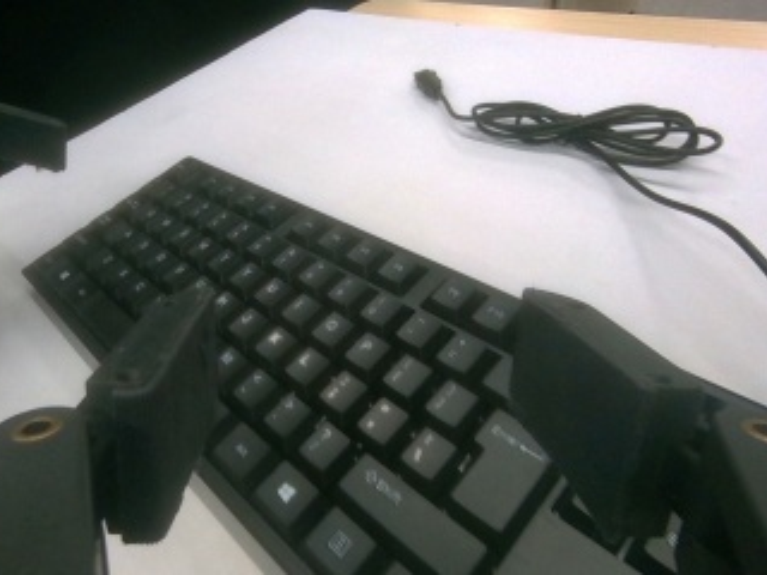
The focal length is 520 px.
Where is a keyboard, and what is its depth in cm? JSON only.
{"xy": [377, 468], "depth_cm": 16.5}
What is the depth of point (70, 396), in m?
0.243
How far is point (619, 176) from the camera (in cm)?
26.7
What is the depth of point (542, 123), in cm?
30.4
